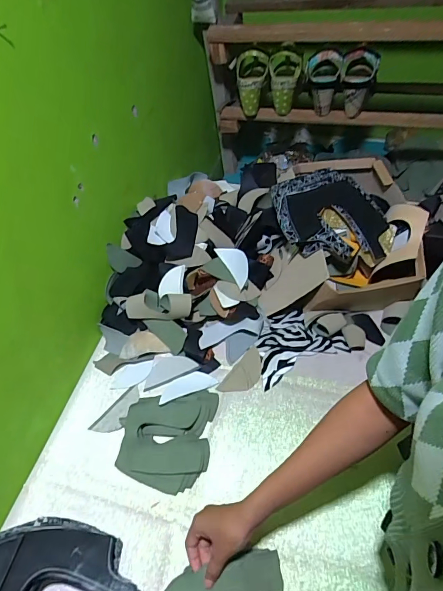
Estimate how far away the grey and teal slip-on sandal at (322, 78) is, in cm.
93.8
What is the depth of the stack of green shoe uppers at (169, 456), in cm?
66.0
